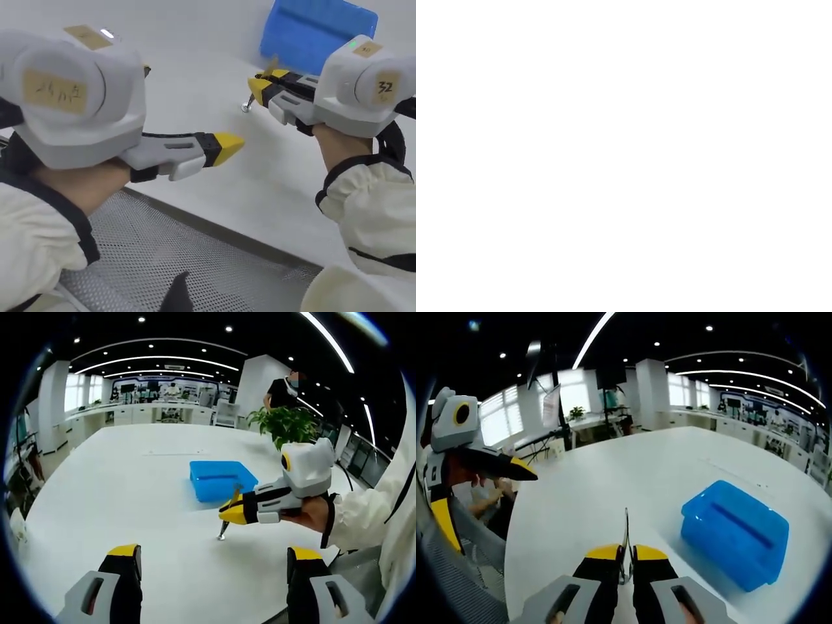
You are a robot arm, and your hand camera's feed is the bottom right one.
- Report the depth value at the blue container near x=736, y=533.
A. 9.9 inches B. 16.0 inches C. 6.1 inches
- C.
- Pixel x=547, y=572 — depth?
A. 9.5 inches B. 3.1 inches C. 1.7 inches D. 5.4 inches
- D.
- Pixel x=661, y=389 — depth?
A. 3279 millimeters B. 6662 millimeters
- A.
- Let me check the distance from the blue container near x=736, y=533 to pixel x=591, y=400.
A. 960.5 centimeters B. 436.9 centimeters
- B.
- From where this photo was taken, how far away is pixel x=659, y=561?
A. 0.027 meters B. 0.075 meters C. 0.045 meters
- B.
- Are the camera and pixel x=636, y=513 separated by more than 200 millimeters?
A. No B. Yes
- B.
